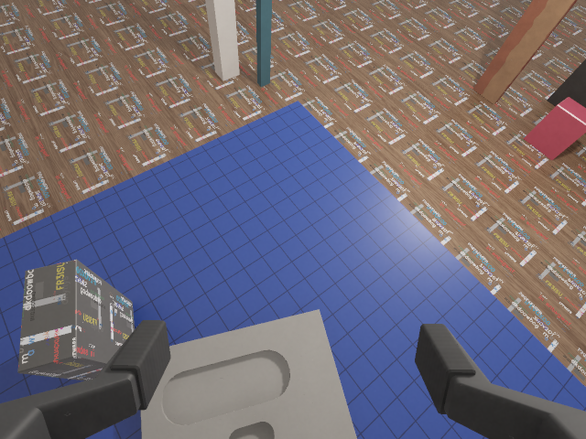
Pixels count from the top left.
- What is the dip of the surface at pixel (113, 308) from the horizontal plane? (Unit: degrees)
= 90
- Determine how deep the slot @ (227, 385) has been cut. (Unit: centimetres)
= 0.6
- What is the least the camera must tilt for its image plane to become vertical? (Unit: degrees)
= 61
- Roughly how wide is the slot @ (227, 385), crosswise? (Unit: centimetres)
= 5.2
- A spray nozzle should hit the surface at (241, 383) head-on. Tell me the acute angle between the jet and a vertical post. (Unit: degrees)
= 0
